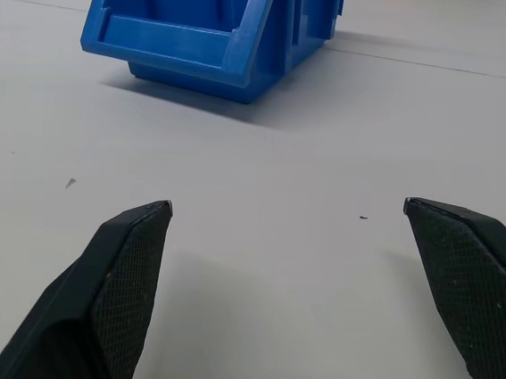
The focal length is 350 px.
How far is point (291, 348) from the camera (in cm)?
10.0
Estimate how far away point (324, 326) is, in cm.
10.4
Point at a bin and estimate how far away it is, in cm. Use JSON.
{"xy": [254, 28], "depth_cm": 18.0}
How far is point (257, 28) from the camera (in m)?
0.180
